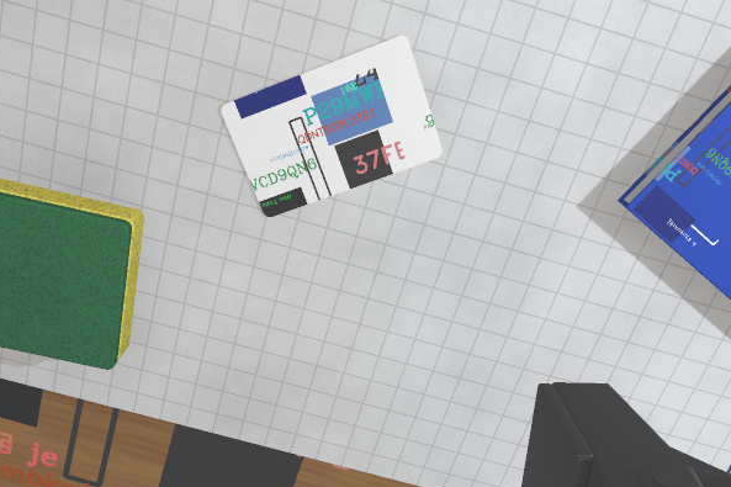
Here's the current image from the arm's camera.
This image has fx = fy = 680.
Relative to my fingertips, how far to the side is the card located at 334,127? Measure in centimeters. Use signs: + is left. -1.2
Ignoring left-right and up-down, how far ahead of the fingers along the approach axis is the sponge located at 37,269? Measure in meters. 0.198
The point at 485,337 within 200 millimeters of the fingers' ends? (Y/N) N.
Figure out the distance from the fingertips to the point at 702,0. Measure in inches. 10.8
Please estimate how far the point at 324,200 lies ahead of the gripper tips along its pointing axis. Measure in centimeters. 21.8
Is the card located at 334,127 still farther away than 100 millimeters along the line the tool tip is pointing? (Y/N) Y.
